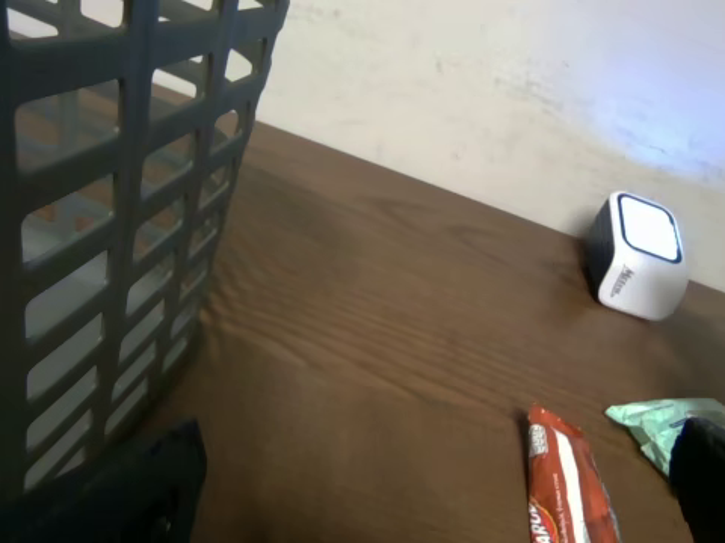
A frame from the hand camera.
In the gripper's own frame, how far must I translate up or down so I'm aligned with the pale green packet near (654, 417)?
184 mm down

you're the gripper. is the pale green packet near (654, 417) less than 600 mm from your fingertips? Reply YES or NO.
YES

